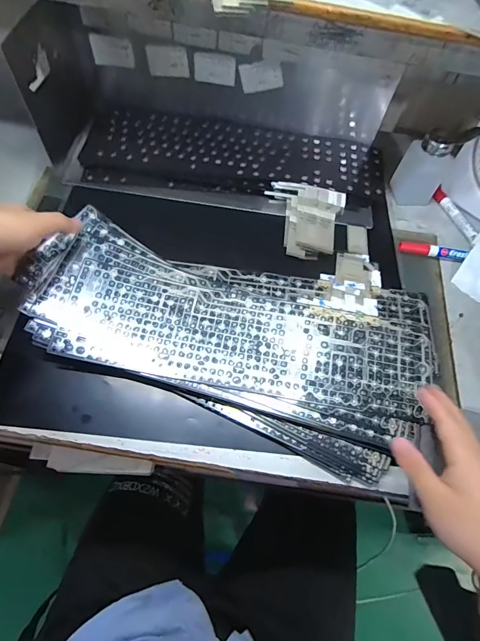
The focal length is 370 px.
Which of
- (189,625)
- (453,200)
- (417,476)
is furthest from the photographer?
(453,200)

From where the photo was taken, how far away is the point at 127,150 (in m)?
0.582

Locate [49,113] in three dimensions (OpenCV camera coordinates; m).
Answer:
(-0.258, -0.279, 0.521)

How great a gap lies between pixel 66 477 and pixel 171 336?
43.77 inches

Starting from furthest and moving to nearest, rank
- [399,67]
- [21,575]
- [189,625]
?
[21,575] → [399,67] → [189,625]

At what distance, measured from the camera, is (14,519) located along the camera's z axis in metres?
1.172

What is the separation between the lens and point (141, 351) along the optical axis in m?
0.414

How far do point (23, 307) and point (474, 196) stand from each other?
0.655 metres

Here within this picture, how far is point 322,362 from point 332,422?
0.227 ft

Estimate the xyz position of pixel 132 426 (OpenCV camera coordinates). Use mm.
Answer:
(-115, 114, 392)

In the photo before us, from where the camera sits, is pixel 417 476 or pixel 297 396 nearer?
pixel 417 476

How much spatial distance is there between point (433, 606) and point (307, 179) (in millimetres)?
538

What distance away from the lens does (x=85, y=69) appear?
0.582m

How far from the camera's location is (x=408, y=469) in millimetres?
315

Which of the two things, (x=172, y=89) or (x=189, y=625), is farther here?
(x=172, y=89)

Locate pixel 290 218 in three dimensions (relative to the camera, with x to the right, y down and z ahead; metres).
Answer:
(0.072, -0.145, 0.537)

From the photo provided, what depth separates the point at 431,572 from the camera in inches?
13.01

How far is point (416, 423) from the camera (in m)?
0.397

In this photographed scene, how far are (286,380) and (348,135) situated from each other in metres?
0.459

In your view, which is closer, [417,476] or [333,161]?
[417,476]

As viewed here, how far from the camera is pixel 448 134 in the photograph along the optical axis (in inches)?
20.92

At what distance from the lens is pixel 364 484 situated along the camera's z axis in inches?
14.71

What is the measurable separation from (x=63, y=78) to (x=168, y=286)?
0.349 m
